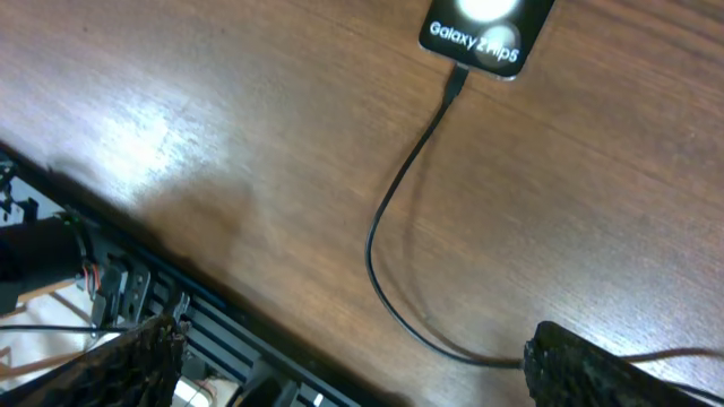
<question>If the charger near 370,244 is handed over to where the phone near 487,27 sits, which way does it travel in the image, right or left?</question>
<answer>Right.</answer>
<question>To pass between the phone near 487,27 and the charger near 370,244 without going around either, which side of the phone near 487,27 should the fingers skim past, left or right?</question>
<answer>Left.</answer>
